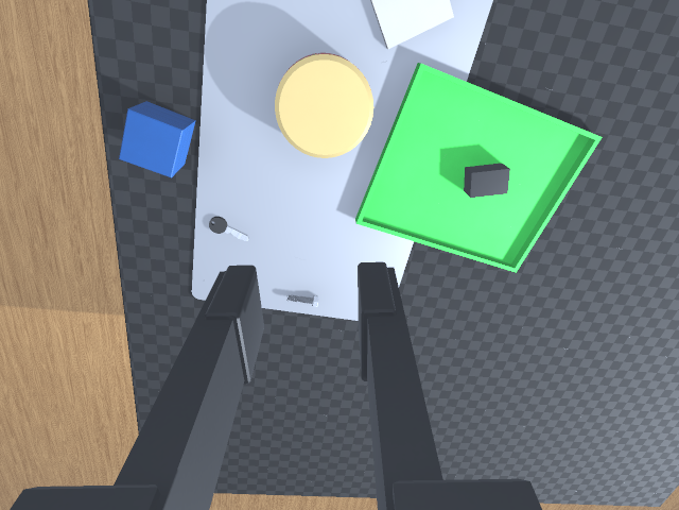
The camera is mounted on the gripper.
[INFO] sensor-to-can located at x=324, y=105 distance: 0.35 m
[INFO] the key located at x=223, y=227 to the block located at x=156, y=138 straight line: 0.11 m
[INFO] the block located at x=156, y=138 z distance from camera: 0.34 m
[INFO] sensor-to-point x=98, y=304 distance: 1.50 m
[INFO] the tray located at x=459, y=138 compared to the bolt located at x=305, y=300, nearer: the tray
